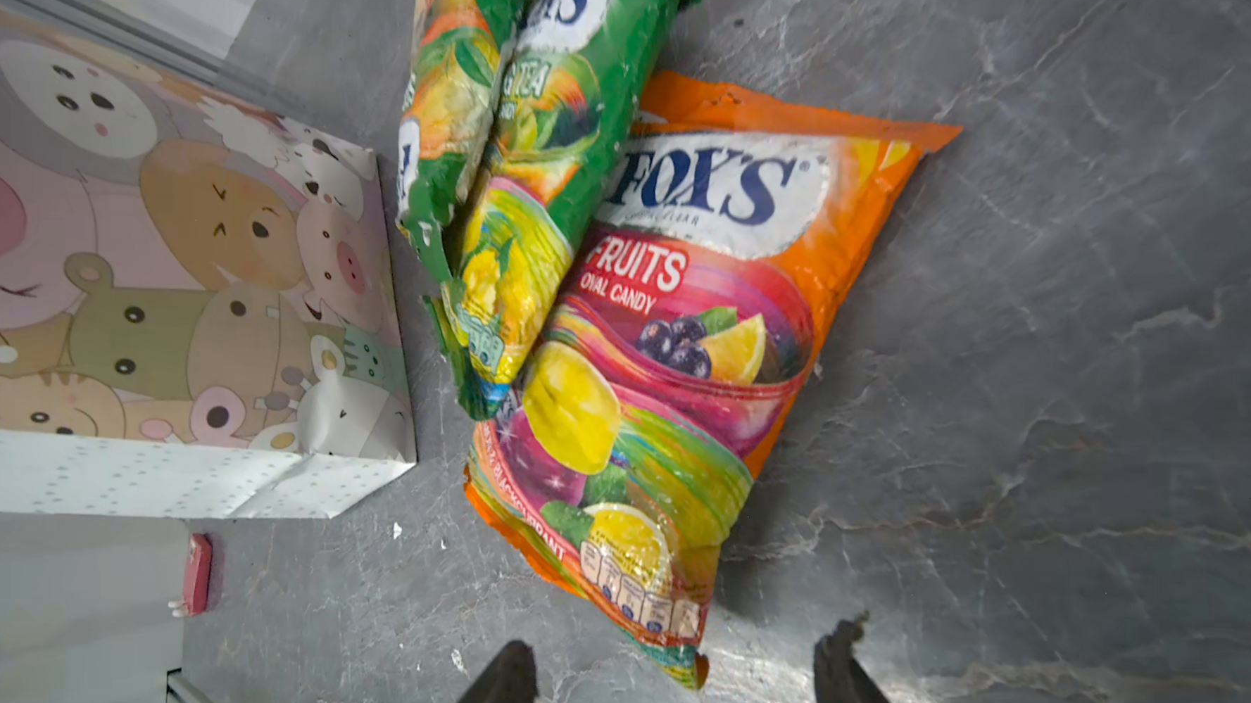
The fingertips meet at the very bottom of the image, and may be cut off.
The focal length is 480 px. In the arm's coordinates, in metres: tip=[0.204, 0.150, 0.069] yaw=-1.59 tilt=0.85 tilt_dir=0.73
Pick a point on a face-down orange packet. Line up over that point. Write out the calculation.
Face-down orange packet: pixel (616, 461)
Where the gripper would land: (664, 668)
Offset right in the image ≈ -0.031 m
Offset up in the image ≈ 0.038 m
Image right, in the arm's axes = (cos(yaw), sin(yaw)) = (cos(-1.59), sin(-1.59)) = (-0.019, -1.000)
Image up, in the arm's axes = (-sin(yaw), cos(yaw)) = (1.000, -0.019)
Move = offset right * image right + offset up * image up = -0.031 * (-0.019, -1.000) + 0.038 * (1.000, -0.019) = (0.039, 0.030) m
New position = tip + move = (0.204, 0.150) + (0.039, 0.030) = (0.243, 0.180) m
Distance to move = sqrt(0.039^2 + 0.030^2) = 0.049 m
Lined up before moving (within 0.02 m)? 0.049 >= 0.02, so no
